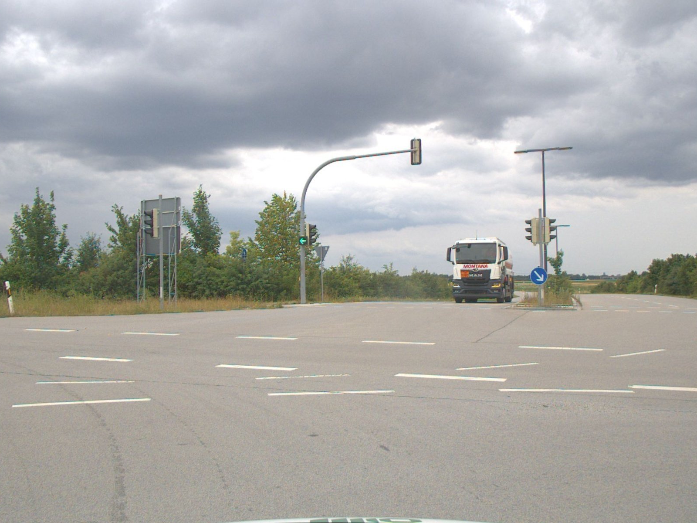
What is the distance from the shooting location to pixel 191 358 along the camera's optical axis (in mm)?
11484

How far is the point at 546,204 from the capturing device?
3242cm

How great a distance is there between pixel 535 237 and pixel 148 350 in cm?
1852

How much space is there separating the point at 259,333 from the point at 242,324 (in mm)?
2472

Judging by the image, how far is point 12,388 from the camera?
29.0 ft

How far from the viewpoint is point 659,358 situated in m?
11.0

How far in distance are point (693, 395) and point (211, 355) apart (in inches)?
287

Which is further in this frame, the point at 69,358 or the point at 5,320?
the point at 5,320

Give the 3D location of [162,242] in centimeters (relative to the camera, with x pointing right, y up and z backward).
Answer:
(-631, 61, -2367)

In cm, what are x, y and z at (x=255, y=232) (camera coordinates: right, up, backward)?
(-490, 147, -3699)

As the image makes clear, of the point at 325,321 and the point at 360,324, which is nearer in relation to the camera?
the point at 360,324

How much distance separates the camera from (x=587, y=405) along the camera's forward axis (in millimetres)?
7515

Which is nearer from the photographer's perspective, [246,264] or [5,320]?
[5,320]

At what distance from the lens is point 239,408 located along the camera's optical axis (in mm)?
7506

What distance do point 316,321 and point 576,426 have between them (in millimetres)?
12697

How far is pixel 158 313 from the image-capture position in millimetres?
22358

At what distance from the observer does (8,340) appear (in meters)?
14.8

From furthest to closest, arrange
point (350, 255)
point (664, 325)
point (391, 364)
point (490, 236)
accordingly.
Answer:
point (350, 255)
point (490, 236)
point (664, 325)
point (391, 364)

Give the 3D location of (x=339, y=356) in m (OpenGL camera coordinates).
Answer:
(-0.16, -1.50, -11.65)

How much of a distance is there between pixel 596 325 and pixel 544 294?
415 inches

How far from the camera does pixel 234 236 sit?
3468cm

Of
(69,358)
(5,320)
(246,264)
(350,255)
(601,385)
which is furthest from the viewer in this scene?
(350,255)

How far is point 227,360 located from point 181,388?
8.39 feet
